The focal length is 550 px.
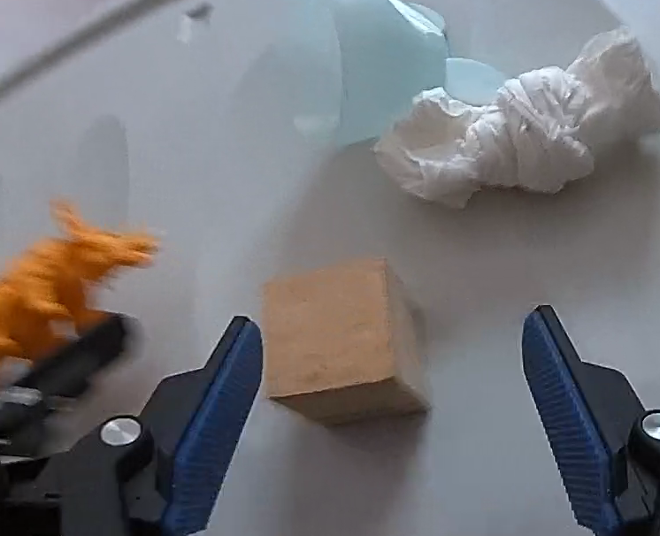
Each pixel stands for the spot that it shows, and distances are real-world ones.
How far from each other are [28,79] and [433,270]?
1.256 feet

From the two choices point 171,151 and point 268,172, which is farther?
point 171,151

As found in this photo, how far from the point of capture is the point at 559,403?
0.090 meters

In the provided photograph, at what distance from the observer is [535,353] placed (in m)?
0.107

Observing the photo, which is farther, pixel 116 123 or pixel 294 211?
pixel 116 123

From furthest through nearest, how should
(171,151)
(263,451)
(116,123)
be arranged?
(116,123), (171,151), (263,451)

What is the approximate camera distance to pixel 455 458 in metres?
0.143

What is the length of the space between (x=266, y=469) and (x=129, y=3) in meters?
0.328

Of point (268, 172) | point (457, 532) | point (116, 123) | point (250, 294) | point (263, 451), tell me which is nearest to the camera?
point (457, 532)

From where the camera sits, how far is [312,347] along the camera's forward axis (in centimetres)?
13.6

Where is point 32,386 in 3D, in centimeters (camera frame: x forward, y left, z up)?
(15.0, 9.3, -4.0)

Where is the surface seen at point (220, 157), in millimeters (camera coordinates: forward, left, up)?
(234, 49, 47)

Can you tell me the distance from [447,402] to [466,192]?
65mm

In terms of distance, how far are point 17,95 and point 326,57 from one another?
354 mm

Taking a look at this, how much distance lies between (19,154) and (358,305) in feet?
1.006

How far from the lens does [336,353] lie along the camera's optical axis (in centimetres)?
13.3

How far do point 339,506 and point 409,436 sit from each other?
0.098ft

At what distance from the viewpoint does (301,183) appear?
208mm

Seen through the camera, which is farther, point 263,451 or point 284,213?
point 284,213

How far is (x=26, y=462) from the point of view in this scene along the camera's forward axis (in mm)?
79

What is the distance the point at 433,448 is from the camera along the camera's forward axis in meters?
0.146

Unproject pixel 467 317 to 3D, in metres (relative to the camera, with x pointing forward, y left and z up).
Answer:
(0.158, -0.041, -0.015)

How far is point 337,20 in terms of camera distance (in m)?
0.147
